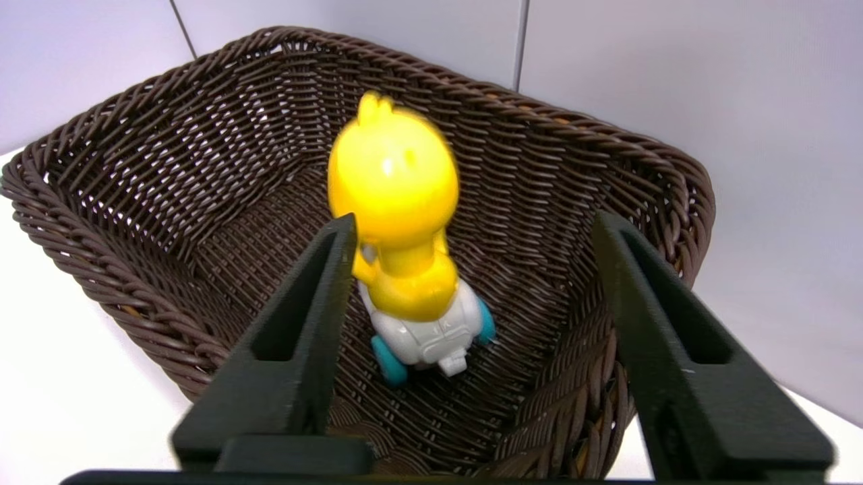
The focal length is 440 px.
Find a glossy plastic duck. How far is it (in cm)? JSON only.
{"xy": [394, 176], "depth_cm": 17.0}
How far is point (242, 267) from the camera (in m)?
0.28
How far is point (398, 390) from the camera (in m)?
0.23
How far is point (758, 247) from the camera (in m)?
0.20
